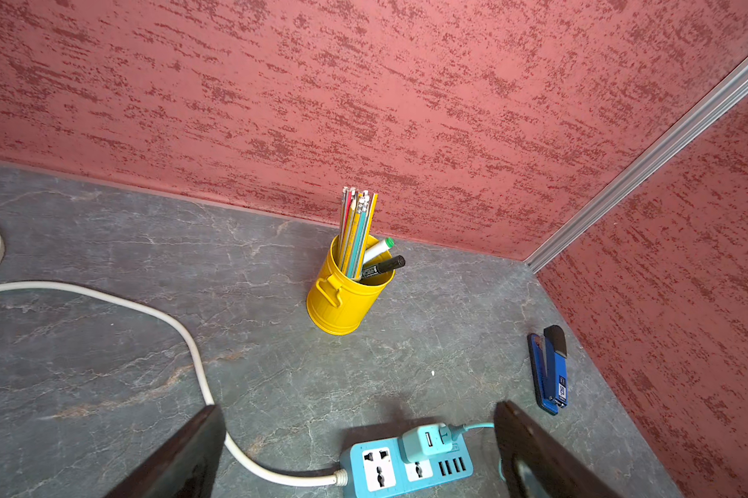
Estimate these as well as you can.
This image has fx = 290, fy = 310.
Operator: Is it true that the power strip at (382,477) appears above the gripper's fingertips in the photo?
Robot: no
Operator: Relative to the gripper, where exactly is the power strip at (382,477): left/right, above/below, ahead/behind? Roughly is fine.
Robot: right 3 cm, then down 25 cm, then forward 11 cm
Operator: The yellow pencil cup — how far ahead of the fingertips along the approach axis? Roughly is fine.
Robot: 24 cm
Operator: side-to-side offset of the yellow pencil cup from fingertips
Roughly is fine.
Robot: left 2 cm
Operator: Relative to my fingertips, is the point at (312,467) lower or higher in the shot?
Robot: lower
